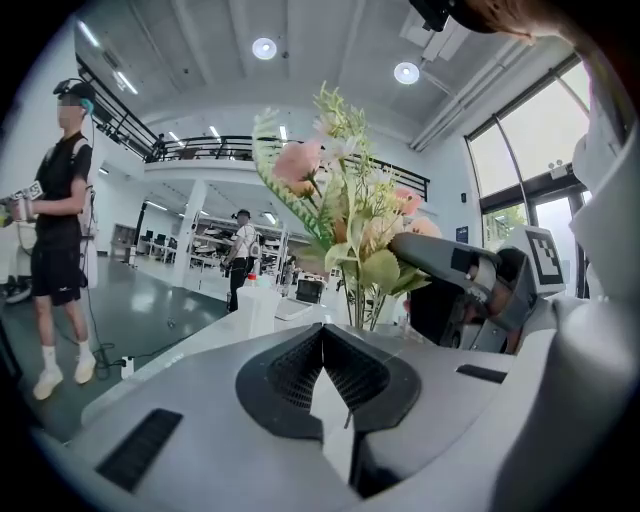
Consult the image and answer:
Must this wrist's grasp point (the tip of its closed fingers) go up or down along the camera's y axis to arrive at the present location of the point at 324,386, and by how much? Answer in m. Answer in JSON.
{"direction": "down", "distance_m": 0.290}

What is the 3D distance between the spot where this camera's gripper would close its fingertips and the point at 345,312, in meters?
1.033

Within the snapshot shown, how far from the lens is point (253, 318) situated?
0.225 meters

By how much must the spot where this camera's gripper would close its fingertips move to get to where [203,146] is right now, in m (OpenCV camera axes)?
(-3.229, -2.943, 2.863)

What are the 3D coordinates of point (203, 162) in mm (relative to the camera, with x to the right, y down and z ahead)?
(-2669, -2033, 2591)

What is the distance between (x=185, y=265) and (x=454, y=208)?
5.957 m

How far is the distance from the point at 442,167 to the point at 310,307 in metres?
4.433

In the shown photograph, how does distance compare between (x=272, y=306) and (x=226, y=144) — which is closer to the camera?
(x=272, y=306)

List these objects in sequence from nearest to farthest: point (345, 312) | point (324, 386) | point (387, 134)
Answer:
1. point (324, 386)
2. point (345, 312)
3. point (387, 134)

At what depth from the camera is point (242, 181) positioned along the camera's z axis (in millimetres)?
2756

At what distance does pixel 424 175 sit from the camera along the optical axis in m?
3.503

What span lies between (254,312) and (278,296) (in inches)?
2.12

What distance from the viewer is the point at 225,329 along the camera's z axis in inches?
19.20

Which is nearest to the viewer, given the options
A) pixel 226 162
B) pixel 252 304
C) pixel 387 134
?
pixel 252 304

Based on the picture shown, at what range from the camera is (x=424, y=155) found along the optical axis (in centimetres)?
355.5

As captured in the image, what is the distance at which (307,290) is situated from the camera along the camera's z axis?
332.5 centimetres

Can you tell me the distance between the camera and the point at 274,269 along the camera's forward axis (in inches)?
113.11

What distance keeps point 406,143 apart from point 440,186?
1.785m

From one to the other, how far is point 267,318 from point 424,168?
517.2 centimetres

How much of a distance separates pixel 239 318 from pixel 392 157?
470.8 cm

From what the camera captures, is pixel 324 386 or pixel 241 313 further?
pixel 324 386

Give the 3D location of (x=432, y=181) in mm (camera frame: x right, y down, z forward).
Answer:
(2949, -1891, 3277)

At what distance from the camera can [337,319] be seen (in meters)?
0.893

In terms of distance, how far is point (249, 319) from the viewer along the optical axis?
0.732ft

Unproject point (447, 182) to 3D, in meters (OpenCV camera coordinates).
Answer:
(2.963, -1.649, 2.762)

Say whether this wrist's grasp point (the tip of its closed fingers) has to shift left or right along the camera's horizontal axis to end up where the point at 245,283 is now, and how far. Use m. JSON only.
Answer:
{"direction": "left", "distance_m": 0.290}
